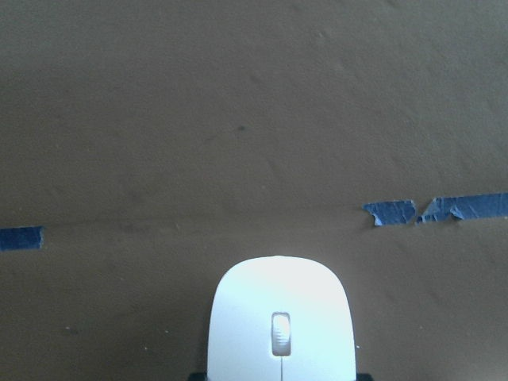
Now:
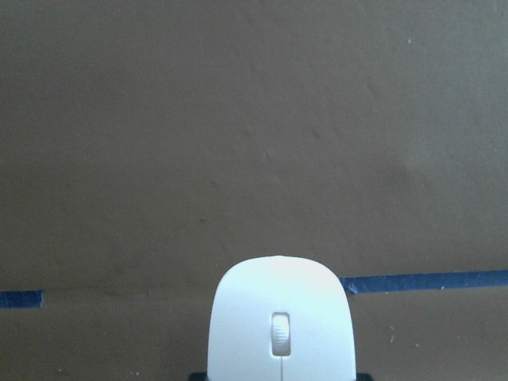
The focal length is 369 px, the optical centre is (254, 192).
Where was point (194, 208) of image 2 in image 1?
[230, 112]
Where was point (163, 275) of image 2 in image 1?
[194, 203]
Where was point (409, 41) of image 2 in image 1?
out of view
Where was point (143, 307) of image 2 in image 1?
[169, 245]
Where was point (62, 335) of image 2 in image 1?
[68, 283]
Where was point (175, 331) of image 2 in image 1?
[211, 276]
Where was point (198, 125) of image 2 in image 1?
out of view
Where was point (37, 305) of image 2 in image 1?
[36, 246]
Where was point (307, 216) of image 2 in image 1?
[384, 115]
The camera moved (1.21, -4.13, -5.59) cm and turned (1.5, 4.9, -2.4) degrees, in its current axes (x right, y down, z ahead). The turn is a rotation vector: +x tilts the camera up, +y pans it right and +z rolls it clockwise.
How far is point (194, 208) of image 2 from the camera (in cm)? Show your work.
In image 1: (230, 112)
Lens distortion: small
Corrected for the turn = (230, 112) rotated by (-1.5, -4.9, 2.4) degrees = (201, 120)
Parallax in y = 120 - 208 = -88 px
Pixels from centre = 120 - 192 = -72 px
Depth = (focal length * move down - pixels from centre * move ahead) / parallax = (369 * (-4.13) - (-72) * (-5.59)) / (-88) = (-1523.97 - 402.48) / (-88) = -1926.45 / (-88) = 21.9 cm
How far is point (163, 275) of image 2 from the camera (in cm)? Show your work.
In image 1: (194, 203)
Lens distortion: small
Corrected for the turn = (194, 203) rotated by (-1.5, -4.9, 2.4) degrees = (160, 210)
Parallax in y = 210 - 275 = -65 px
Pixels from centre = 210 - 192 = 18 px
Depth = (focal length * move down - pixels from centre * move ahead) / parallax = (369 * (-4.13) - 18 * (-5.59)) / (-65) = (-1523.97 - (-100.62)) / (-65) = -1423.35 / (-65) = 21.9 cm
